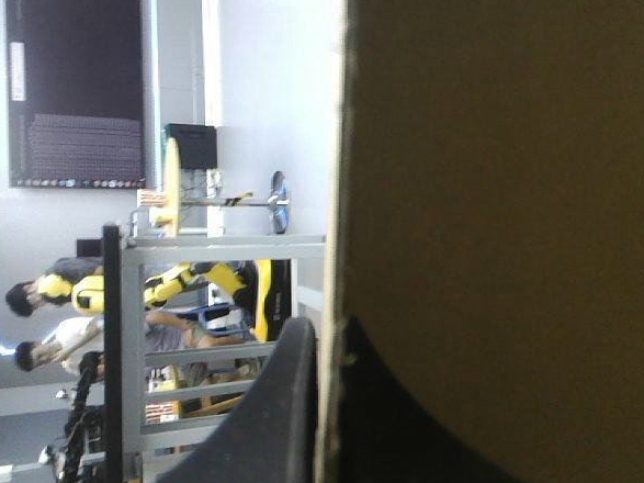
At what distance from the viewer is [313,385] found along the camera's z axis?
9.5cm

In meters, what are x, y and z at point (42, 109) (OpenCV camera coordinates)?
(-2.722, -1.291, 5.255)

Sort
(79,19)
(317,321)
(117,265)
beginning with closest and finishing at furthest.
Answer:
(117,265) → (317,321) → (79,19)

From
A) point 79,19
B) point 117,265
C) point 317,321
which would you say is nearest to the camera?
point 117,265

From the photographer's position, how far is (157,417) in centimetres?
287.7

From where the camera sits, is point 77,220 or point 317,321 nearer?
point 317,321

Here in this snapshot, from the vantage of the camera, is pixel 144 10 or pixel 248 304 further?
pixel 144 10

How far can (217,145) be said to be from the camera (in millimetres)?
5559

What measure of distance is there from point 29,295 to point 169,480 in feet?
12.55

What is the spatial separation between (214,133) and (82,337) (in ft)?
8.91

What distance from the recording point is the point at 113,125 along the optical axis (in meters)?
5.46

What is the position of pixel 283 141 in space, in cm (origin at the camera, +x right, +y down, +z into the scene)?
(-24.1, -63.2, 337.7)

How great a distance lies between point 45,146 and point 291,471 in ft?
19.61

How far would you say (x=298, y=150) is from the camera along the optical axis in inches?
122.33

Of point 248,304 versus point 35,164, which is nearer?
point 248,304

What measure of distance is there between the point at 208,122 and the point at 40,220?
6.342 feet

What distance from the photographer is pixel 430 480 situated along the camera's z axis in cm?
6.3

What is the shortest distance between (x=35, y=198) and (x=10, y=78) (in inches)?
45.63

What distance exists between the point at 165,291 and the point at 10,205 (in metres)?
3.03

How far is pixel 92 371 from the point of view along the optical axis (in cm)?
277.3

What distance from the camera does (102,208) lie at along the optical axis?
5.52 metres

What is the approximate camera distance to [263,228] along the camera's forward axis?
384.9 cm

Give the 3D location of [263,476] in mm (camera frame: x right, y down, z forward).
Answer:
(-7, 27, 65)
